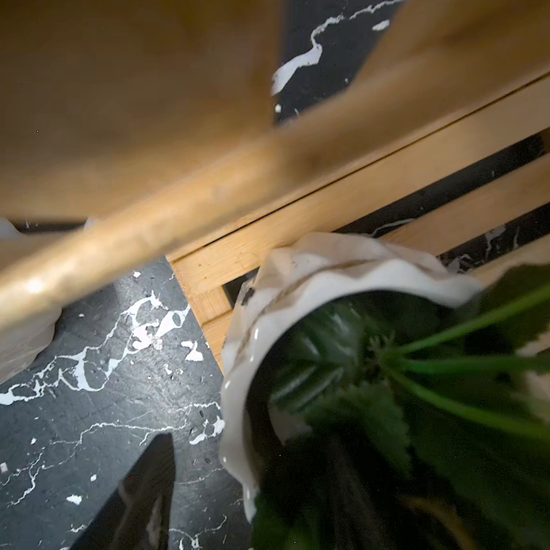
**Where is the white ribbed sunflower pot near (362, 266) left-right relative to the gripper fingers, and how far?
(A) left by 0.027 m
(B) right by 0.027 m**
B

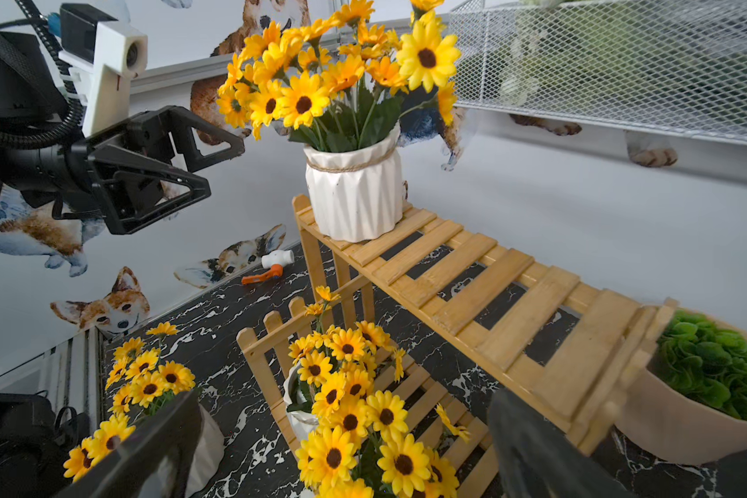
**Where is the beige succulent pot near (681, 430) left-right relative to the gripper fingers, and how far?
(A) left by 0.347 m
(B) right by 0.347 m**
B

